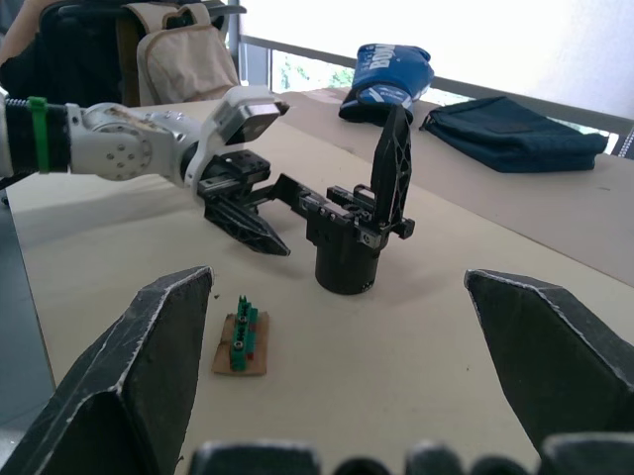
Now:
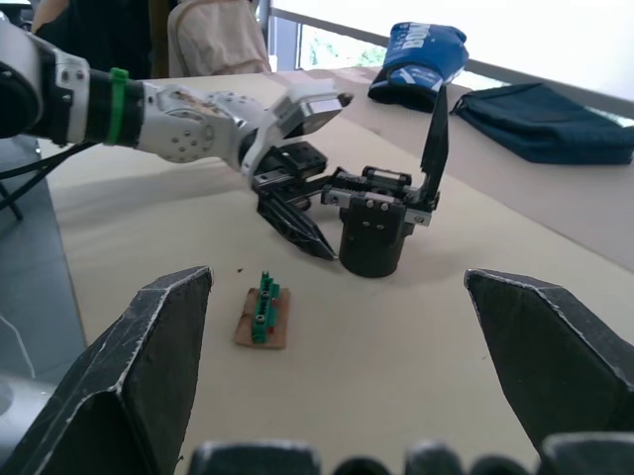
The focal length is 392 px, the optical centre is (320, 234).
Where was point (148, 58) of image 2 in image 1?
[117, 88]
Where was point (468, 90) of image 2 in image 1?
[435, 106]
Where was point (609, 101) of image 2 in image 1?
[569, 111]
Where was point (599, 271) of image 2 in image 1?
[573, 274]
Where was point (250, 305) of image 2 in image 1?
[227, 331]
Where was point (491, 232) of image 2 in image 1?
[467, 242]
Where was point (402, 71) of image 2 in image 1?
[371, 90]
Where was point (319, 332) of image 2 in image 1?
[300, 355]
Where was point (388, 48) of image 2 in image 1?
[356, 69]
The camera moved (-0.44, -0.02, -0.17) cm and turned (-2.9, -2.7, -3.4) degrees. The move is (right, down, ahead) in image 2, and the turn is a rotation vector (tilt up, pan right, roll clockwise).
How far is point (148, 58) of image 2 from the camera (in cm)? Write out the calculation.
Match in image 1: (117, 88)
Lens distortion: small
Corrected for the turn = (117, 88) rotated by (2.9, 2.7, 3.4) degrees = (145, 57)
Parallax in x = 145 - 148 = -3 px, too small to triangulate
Depth by eye: about 98.6 cm
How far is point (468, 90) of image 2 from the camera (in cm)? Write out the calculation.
Match in image 1: (435, 106)
Lens distortion: small
Corrected for the turn = (435, 106) rotated by (2.9, 2.7, 3.4) degrees = (466, 89)
Parallax in x = 466 - 468 = -2 px, too small to triangulate
Depth by eye: about 81.5 cm
